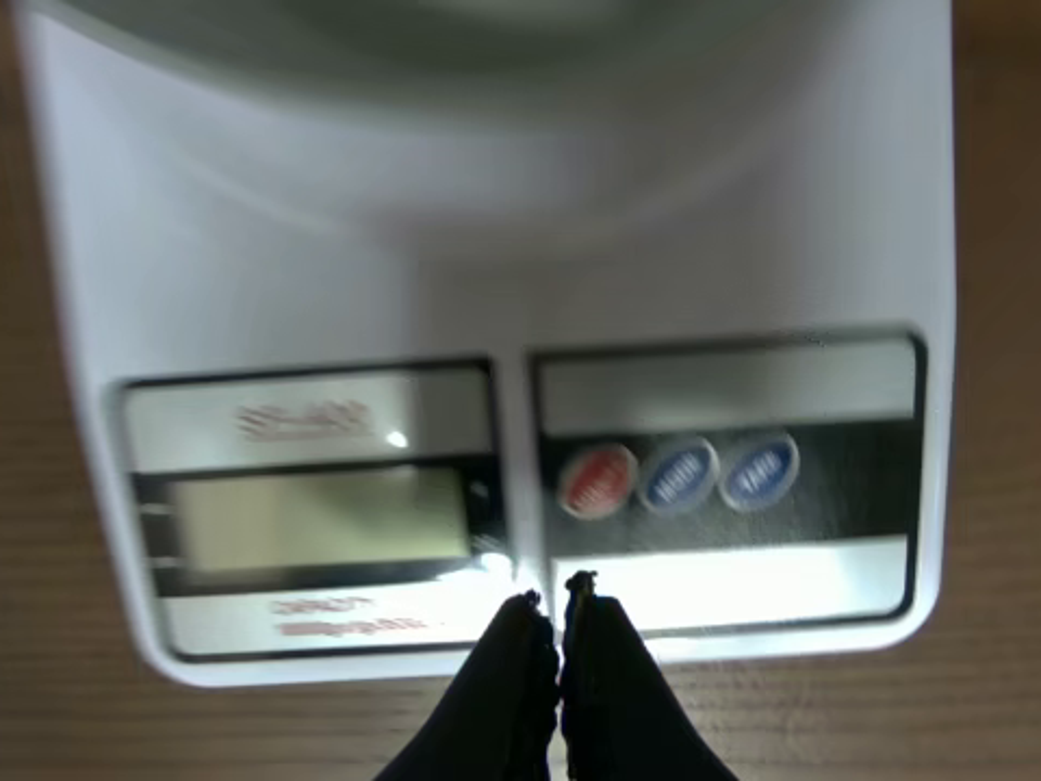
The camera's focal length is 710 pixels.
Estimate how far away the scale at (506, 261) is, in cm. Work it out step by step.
Actual size ≈ 15.3 cm
Edge pixels: (66, 342), (953, 342)
Apparent size = 953 − 66 = 887 px
Depth = focal length × actual size ÷ apparent size = 710 × 15.3 ÷ 887 = 12.2 cm
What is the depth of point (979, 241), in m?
0.139
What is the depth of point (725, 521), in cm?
12.7
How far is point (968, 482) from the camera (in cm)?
14.4
